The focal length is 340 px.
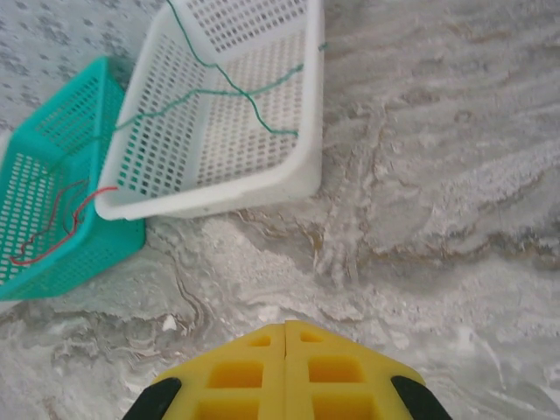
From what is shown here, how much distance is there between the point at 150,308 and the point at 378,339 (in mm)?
277

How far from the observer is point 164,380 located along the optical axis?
6.4 cm

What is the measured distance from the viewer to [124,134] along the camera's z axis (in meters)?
0.408

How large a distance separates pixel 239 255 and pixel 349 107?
20.7cm

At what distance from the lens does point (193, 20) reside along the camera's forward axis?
0.501 metres

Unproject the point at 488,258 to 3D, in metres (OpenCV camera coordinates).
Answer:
(0.158, 0.037, 0.258)

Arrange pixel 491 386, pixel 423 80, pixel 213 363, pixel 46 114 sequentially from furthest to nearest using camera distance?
pixel 46 114, pixel 423 80, pixel 491 386, pixel 213 363

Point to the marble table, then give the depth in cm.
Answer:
(419,262), 28.2 cm

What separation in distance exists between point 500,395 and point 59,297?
0.571 m

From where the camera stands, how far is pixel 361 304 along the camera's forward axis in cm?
29.2

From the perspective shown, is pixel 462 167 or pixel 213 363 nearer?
pixel 213 363

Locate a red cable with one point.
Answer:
(77,213)

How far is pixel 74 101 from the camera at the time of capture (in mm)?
585

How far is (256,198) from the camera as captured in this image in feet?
1.094

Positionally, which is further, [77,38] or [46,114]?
[46,114]

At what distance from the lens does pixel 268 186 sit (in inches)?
10.37

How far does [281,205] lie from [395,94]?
0.170 metres

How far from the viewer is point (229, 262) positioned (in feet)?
1.255

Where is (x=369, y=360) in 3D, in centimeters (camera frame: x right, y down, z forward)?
(1.8, 3.1, 6.9)
